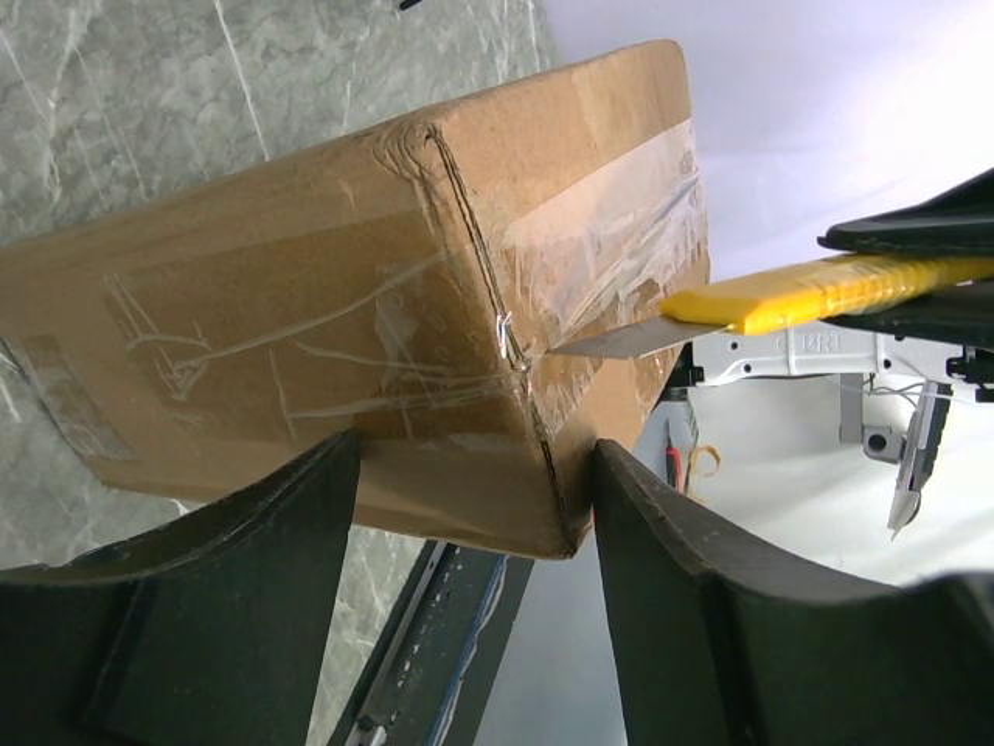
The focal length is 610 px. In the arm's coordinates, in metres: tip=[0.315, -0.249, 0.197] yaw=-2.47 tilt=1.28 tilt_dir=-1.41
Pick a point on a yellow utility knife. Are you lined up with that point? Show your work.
Yellow utility knife: at (850, 283)
Spot straight below the gripper: (470, 449)
Gap right in the picture ≈ 0.027 m
Gap up in the picture ≈ 0.037 m
Picture right, in the arm's axes = (cos(yaw), sin(yaw)) = (cos(-2.47), sin(-2.47)) = (-0.783, -0.622)
Picture up, in the arm's axes = (-sin(yaw), cos(yaw)) = (0.622, -0.783)
Move = gap right × picture right + gap up × picture up = 0.027 × (-0.783, -0.622) + 0.037 × (0.622, -0.783) = (0.002, -0.046) m
New position = tip + move = (0.315, -0.249) + (0.002, -0.046) = (0.317, -0.295) m
Length of the move = √(0.002² + (-0.046)²) = 0.046 m
Lined up (within 0.02 m)? 0.046 ≥ 0.02, so no
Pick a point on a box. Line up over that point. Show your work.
Box: at (381, 283)
Spot straight below the gripper: (470, 449)
Gap right in the picture ≈ -0.036 m
Gap up in the picture ≈ 0.033 m
Picture right, in the arm's axes = (cos(yaw), sin(yaw)) = (cos(-2.47), sin(-2.47)) = (-0.783, -0.622)
Picture up, in the arm's axes = (-sin(yaw), cos(yaw)) = (0.622, -0.783)
Move = gap right × picture right + gap up × picture up = -0.036 × (-0.783, -0.622) + 0.033 × (0.622, -0.783) = (0.049, -0.003) m
New position = tip + move = (0.315, -0.249) + (0.049, -0.003) = (0.364, -0.252) m
Length of the move = √(0.049² + (-0.003)²) = 0.049 m
Already lined up (within 0.02 m)? 0.049 ≥ 0.02, so no
